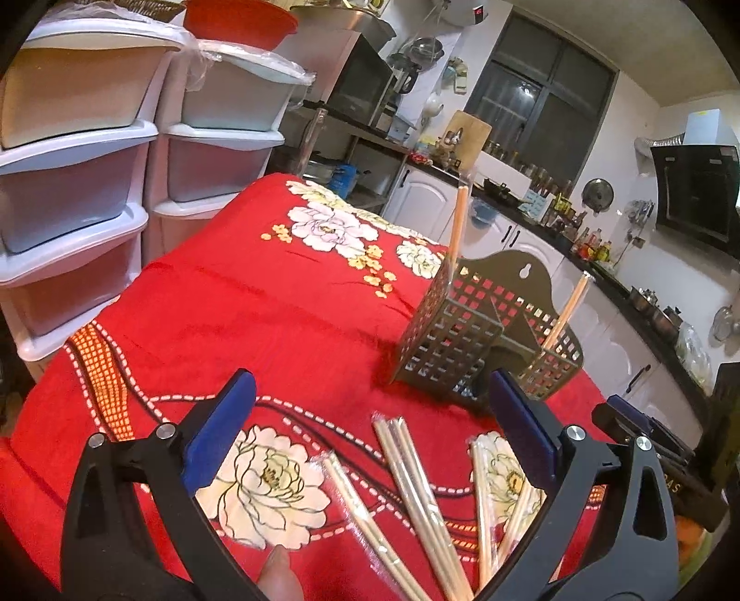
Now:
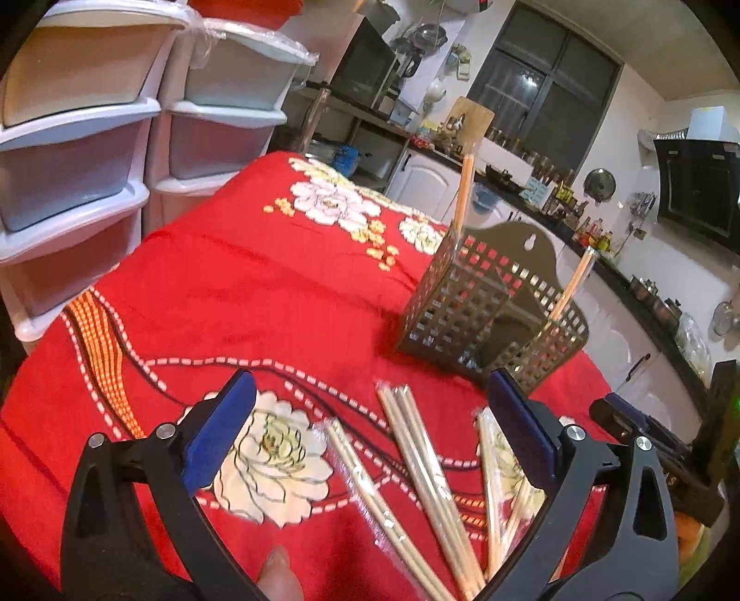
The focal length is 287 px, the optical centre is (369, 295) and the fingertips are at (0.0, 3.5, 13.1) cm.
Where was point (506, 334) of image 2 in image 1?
[500, 364]
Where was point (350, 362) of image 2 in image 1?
[347, 395]
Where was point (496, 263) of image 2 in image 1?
[491, 292]
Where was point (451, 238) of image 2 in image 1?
[445, 271]
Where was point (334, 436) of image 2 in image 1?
[331, 468]
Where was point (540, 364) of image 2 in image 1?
[535, 391]
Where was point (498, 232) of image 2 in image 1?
[492, 262]
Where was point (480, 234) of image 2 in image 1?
[474, 265]
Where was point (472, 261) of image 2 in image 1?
[467, 291]
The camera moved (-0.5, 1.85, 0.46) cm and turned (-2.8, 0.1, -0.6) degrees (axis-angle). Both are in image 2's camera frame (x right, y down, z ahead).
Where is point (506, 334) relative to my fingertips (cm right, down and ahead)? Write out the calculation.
Match in image 1: (500, 364)
Lens distortion: too large to triangulate
Depth ≈ 24.4 cm
Right of the camera ≈ 12.8 cm
Down from the camera ≈ 3.6 cm
From the fingertips = (right, down, depth) - fingertips = (12.8, 3.6, 24.4) - (0.0, 3.5, 13.1) = (12.8, 0.1, 11.3) cm
Between the fingers? no
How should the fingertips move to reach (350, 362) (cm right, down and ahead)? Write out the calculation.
Match in image 1: (347, 395)
Lens distortion: too large to triangulate
Depth ≈ 23.3 cm
Right of the camera ≈ -1.5 cm
Down from the camera ≈ 5.6 cm
From the fingertips = (right, down, depth) - fingertips = (-1.5, 5.6, 23.3) - (0.0, 3.5, 13.1) = (-1.5, 2.1, 10.2) cm
Between the fingers? no
